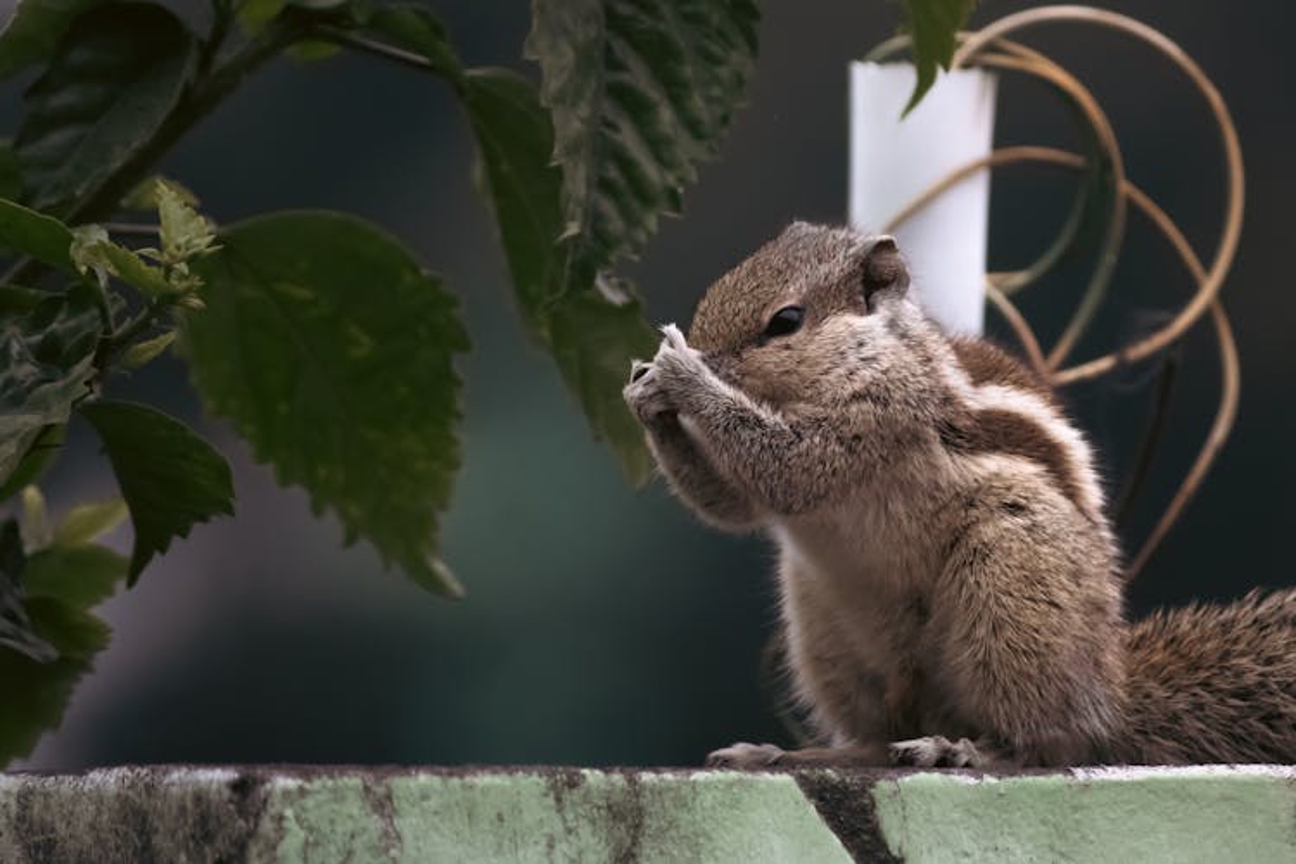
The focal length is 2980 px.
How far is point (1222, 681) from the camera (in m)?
0.507
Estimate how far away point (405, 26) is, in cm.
48.8
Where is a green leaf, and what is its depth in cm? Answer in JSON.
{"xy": [541, 263], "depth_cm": 50.2}
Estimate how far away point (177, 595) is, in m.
0.892
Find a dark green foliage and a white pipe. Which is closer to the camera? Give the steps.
Dark green foliage: at (339, 372), depth ≈ 51.5 cm
White pipe: at (920, 166), depth ≈ 65.7 cm
Depths: 51.5 < 65.7
Closer: dark green foliage
